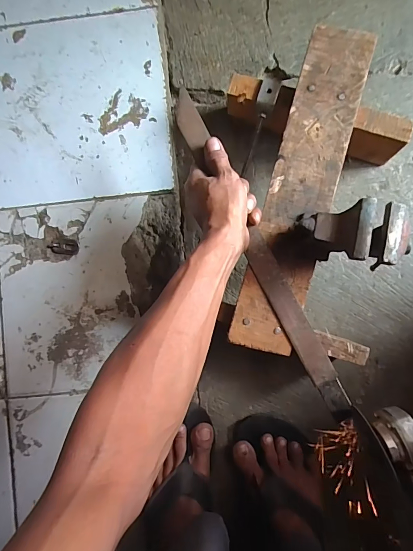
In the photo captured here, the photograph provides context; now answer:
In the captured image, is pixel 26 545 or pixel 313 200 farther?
pixel 313 200

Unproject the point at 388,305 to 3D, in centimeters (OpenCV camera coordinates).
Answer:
(27.4, 4.5, 50.9)

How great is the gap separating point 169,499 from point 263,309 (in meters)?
0.295

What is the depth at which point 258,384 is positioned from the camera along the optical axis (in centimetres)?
51.7

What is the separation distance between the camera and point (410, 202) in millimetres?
508

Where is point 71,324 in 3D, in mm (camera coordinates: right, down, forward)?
(-212, 77, 528)

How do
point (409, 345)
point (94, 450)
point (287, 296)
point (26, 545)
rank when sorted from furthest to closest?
point (409, 345)
point (287, 296)
point (94, 450)
point (26, 545)

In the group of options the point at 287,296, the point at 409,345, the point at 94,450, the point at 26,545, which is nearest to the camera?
the point at 26,545

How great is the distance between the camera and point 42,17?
552 mm

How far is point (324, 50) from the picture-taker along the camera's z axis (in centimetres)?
41.7

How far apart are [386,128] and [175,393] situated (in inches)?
16.42

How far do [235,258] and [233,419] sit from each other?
28.5 cm

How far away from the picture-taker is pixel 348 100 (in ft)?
1.356

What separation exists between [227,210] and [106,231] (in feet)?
0.799

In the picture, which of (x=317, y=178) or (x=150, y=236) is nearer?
(x=317, y=178)

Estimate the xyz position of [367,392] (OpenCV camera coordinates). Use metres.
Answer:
(0.242, 0.176, 0.507)

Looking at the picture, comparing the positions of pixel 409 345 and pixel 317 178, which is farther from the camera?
pixel 409 345

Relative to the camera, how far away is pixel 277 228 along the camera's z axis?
41.5cm

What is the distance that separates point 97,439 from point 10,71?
1.955 feet

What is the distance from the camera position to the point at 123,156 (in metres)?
0.532

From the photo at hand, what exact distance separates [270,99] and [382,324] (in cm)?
36.3

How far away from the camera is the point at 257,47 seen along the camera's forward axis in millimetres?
535

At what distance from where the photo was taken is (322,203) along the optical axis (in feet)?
1.348
